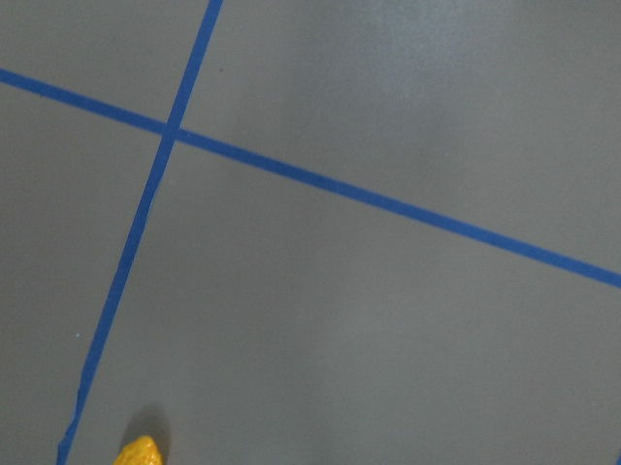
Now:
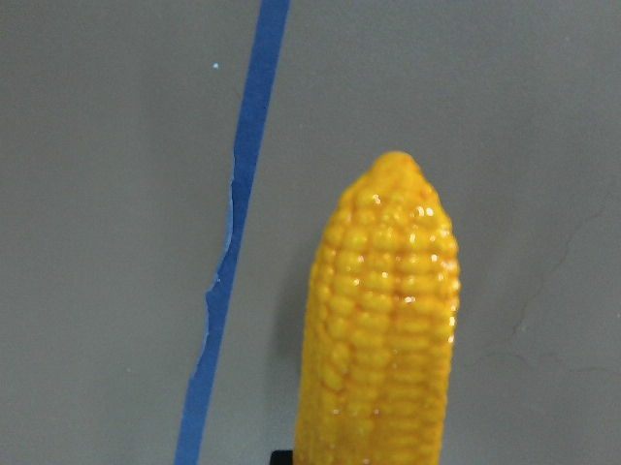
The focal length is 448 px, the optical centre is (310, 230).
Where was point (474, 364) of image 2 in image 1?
out of view
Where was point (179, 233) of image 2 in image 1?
[48, 413]
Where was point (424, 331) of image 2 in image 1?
out of view
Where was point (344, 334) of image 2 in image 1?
out of view
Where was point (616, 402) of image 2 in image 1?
out of view
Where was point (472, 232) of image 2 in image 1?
[194, 430]
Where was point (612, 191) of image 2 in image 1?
[264, 417]
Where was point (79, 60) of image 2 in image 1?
[13, 325]
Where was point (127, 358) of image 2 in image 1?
out of view
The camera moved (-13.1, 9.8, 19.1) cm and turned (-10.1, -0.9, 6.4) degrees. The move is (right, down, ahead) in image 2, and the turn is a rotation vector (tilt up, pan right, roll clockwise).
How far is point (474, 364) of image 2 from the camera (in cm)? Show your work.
Same point in image 1: out of view, so can't triangulate
Depth by eye ≈ 18.2 cm
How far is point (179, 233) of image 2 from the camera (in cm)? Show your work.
Same point in image 1: (48, 413)
Lens distortion: small
Without the rotation = (48, 413) rotated by (10.1, 0.9, -6.4) degrees = (88, 350)
Shift in y = 350 − 233 = 117 px
Pixels from centre = 350 − 230 = 120 px
Depth = (focal length × move down − pixels from centre × move ahead) ÷ shift = (448 × 9.8 − 120 × 19.1) ÷ 117 = (4390.4 − 2292) ÷ 117 = 2098.4 ÷ 117 = 17.9 cm
